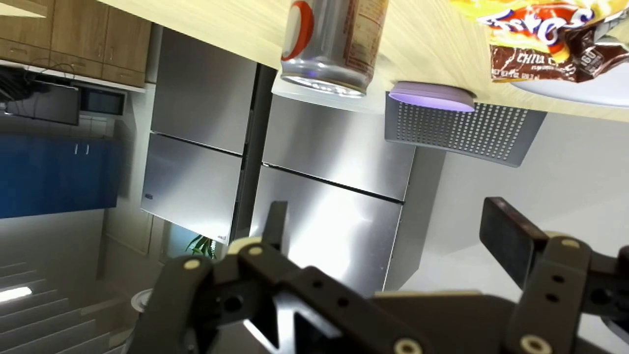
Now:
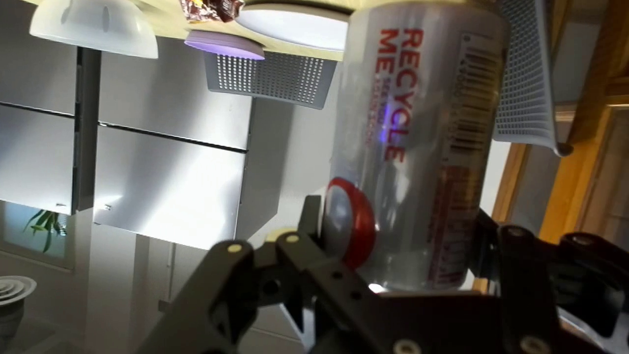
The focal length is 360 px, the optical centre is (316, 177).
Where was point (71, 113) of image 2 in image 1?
[240, 152]
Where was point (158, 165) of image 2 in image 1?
[310, 208]
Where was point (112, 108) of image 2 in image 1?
[274, 150]
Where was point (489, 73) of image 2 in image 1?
moved
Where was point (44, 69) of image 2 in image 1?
[226, 114]
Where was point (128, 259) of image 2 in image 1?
hidden
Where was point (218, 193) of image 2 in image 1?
[366, 243]
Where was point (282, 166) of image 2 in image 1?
[427, 218]
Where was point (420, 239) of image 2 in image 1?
out of view
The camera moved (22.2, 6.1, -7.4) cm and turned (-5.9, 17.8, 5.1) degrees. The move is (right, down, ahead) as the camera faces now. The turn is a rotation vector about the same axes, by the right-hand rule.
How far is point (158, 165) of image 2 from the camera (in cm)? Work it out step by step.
Same point in image 1: (310, 208)
Lens distortion: small
With the camera's turn undone = (310, 208) rotated by (5.9, -17.8, -5.1) degrees = (195, 177)
Disparity in x = 195 − 158 = 37 px
Pixels from centre = 195 − 316 = -121 px
Depth = (focal length × move right − pixels from centre × move ahead) ÷ disparity = (360 × 22.2 − (-121) × (-7.4)) ÷ 37 = (7992 − 895.4) ÷ 37 = 7096.6 ÷ 37 = 191.8 cm
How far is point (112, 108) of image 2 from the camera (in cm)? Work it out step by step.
Same point in image 1: (274, 150)
Lens distortion: small
With the camera's turn undone = (274, 150) rotated by (5.9, -17.8, -5.1) degrees = (147, 117)
Disparity in x = 147 − 112 = 35 px
Pixels from centre = 147 − 316 = -169 px
Depth = (focal length × move right − pixels from centre × move ahead) ÷ disparity = (360 × 22.2 − (-169) × (-7.4)) ÷ 35 = (7992 − 1250.6) ÷ 35 = 6741.4 ÷ 35 = 192.6 cm
